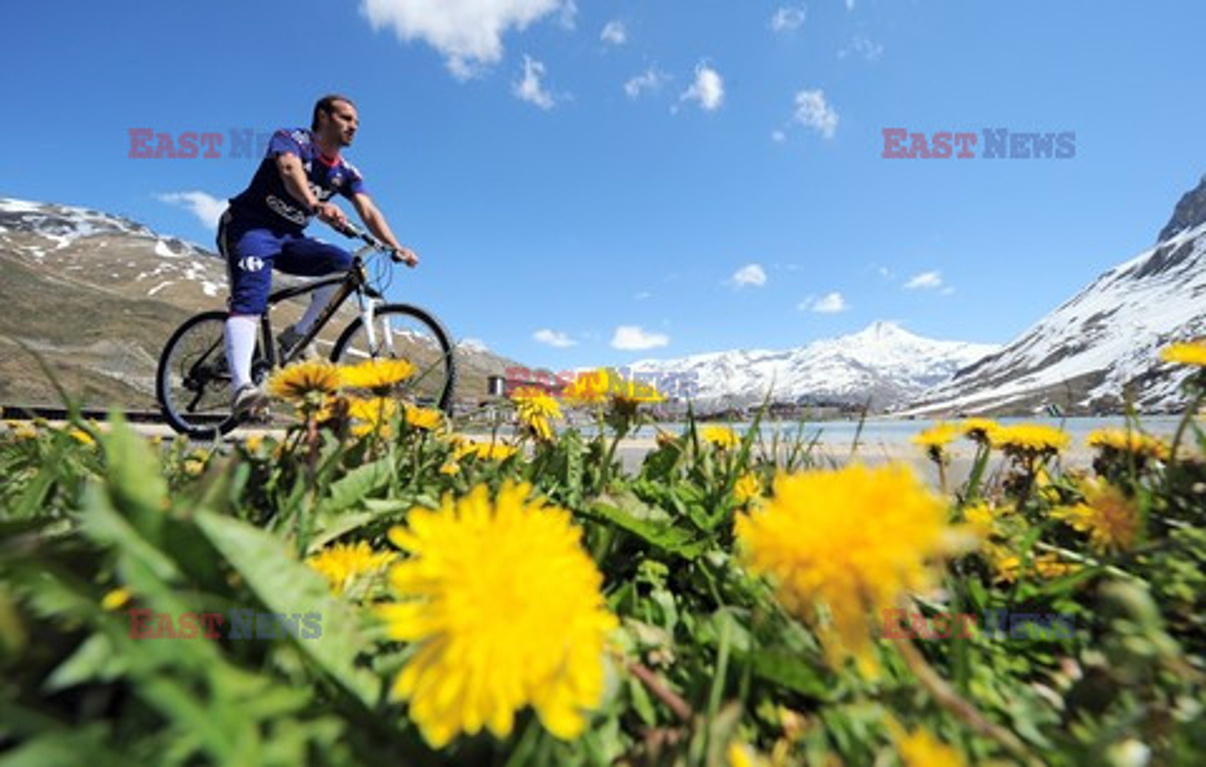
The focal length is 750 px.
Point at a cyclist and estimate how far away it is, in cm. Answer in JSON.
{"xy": [282, 237], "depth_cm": 371.9}
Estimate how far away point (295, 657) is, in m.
0.988
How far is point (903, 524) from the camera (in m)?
0.923
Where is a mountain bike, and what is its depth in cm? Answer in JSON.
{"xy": [353, 345], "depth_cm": 478.2}
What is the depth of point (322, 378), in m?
1.393
